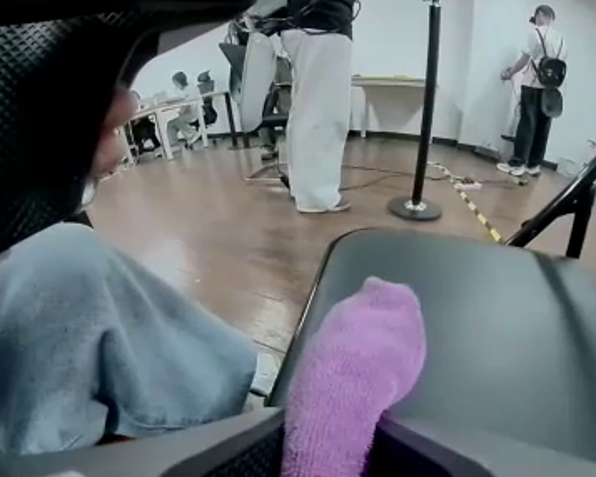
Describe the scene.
A purple cloth is held over a dark, smooth seat, with someone's leg in blue jeans beside it. Behind is a white-walled room with a brown floor, where one person stands in pale trousers and another stands near the wall with a black backpack. More people sit at tables in the far left background.
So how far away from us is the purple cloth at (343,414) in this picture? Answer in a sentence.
In camera coordinates, the purple cloth at (343,414) has a depth of 0.07 m.
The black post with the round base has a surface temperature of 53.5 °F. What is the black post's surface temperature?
53.5 °F
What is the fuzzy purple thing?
A piece of cloth
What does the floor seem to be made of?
It looks like wood or a wood-effect material.
